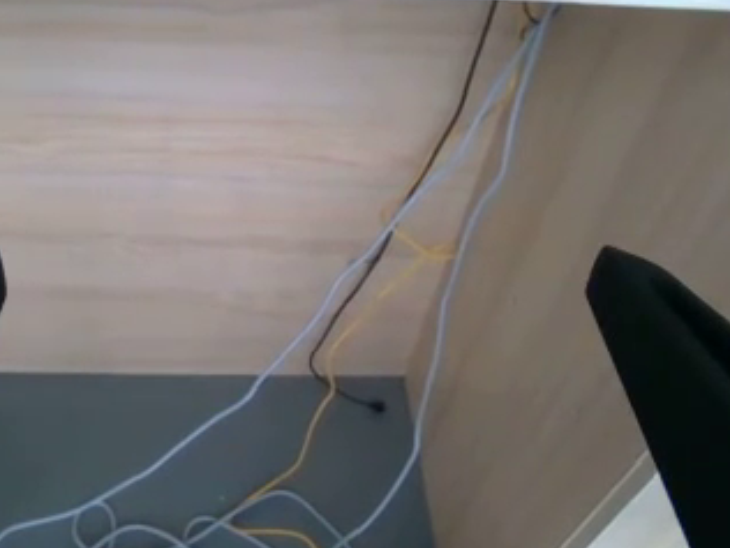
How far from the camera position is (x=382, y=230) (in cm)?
112.0

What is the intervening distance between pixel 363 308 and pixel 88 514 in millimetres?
528

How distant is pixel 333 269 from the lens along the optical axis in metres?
1.169

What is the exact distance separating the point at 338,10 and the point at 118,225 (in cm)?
41.9

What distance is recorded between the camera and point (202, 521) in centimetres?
114.3

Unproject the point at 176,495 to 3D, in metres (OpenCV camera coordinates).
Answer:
(-0.286, 0.343, 1.159)

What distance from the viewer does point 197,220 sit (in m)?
1.061

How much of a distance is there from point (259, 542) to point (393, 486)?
0.233 metres

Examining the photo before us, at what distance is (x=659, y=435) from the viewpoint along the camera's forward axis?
0.112m

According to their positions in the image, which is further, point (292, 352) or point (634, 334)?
point (292, 352)

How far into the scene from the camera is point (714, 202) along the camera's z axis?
2.086 feet

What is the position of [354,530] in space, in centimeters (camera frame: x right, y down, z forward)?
(-1.5, 39.2, 118.1)

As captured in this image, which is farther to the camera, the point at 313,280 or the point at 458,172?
the point at 313,280

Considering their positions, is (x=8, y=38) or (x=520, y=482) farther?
(x=520, y=482)

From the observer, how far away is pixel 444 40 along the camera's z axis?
3.011ft

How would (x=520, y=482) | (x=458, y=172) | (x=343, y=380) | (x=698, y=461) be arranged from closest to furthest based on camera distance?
1. (x=698, y=461)
2. (x=520, y=482)
3. (x=458, y=172)
4. (x=343, y=380)

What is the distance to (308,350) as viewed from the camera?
1296 mm

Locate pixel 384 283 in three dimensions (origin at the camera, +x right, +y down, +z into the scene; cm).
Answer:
(3.0, 1.6, 120.5)

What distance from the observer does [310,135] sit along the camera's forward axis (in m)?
0.987

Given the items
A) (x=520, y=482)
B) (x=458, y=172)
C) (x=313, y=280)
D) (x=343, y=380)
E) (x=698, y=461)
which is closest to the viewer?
(x=698, y=461)

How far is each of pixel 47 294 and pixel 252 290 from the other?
313 mm

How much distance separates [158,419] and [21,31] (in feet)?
2.155

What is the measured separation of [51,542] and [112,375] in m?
0.297
